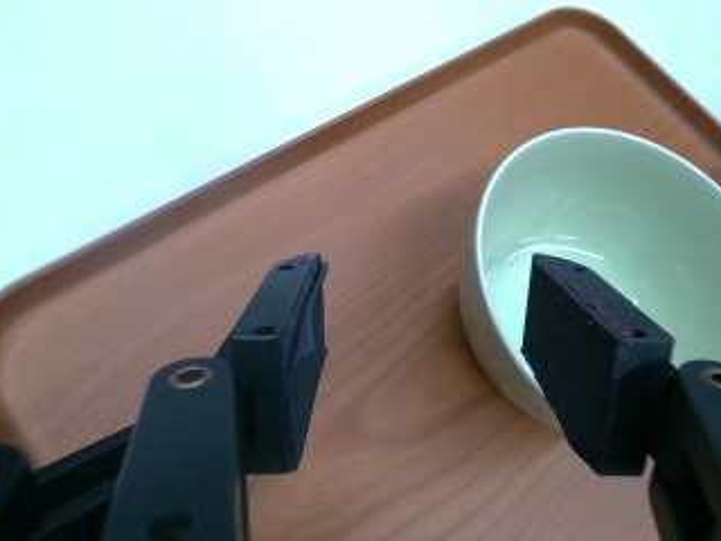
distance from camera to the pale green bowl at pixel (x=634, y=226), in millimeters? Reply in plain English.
The pale green bowl at pixel (x=634, y=226) has a depth from the camera of 213 millimeters.
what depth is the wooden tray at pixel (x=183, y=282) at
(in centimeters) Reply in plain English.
From the viewpoint of this photo, the wooden tray at pixel (x=183, y=282) is 20.4 centimeters away.
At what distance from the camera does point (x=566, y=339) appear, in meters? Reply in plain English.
Point (x=566, y=339) lies at roughly 0.087 meters from the camera.
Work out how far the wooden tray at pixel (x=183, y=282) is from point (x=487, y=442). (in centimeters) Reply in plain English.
The segment joining the wooden tray at pixel (x=183, y=282) and point (x=487, y=442) has a length of 14.2 centimeters.
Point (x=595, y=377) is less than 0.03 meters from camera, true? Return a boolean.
false
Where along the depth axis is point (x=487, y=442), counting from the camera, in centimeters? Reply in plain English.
Looking through the camera, point (x=487, y=442) is about 19.9 centimeters away.
